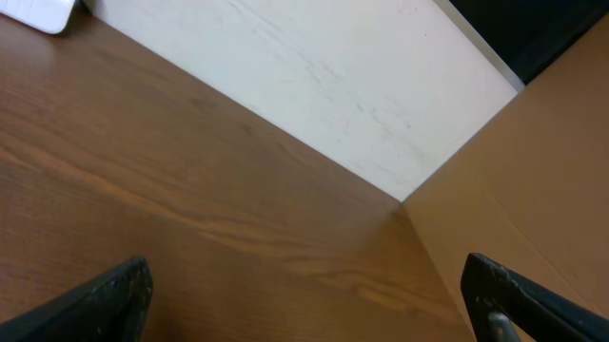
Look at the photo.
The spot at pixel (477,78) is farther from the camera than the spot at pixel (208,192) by 26 cm.
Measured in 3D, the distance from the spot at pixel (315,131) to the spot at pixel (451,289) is 40 cm.
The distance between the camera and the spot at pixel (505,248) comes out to 52 cm.
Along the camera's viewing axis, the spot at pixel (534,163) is 55 cm out.
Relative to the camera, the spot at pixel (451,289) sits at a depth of 56 cm.
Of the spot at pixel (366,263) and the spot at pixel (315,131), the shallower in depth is the spot at pixel (366,263).
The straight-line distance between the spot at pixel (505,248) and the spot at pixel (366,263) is 26 cm.
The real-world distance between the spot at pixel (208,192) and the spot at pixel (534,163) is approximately 56 cm.
